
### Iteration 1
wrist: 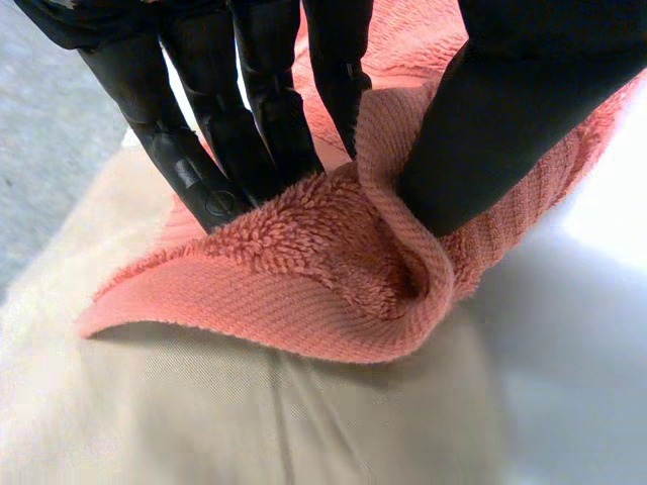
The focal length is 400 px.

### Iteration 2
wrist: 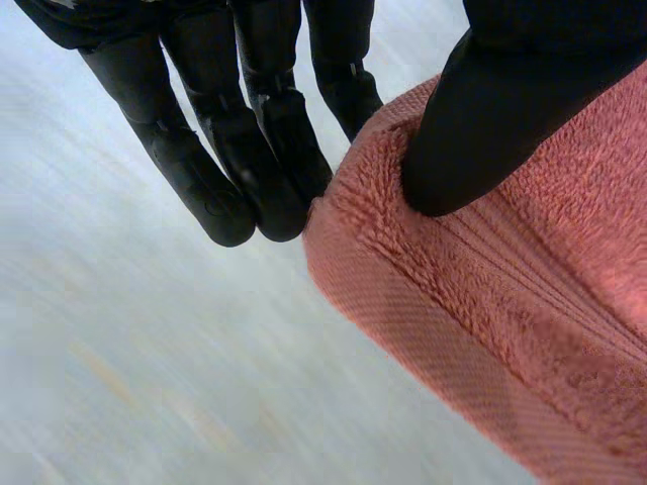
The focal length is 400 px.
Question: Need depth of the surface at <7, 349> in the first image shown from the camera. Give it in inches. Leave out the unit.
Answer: 7.5

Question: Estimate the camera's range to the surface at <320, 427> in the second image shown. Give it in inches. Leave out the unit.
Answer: 18.9

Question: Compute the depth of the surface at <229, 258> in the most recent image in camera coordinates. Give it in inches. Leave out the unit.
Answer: 19.7

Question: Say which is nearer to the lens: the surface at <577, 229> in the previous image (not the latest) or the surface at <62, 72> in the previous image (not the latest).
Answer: surface at <577, 229> in the previous image (not the latest)

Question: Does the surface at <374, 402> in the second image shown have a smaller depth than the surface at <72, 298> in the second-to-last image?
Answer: No.

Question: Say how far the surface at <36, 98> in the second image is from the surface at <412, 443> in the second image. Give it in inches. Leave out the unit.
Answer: 25.4

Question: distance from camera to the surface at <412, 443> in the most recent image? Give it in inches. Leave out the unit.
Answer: 19.3

